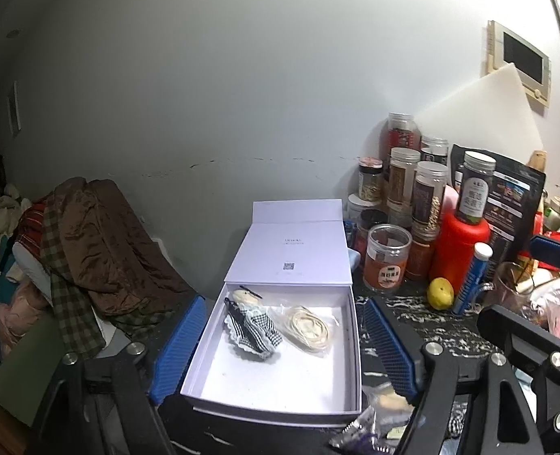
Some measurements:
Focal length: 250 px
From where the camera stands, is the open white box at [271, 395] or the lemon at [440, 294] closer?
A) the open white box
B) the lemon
A

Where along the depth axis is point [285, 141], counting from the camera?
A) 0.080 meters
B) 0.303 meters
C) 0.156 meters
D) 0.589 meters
D

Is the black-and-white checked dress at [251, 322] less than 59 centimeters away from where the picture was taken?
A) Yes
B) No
A

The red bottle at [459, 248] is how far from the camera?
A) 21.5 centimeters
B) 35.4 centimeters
B

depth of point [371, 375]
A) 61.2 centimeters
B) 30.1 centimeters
B

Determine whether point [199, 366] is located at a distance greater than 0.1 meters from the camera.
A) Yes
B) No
A

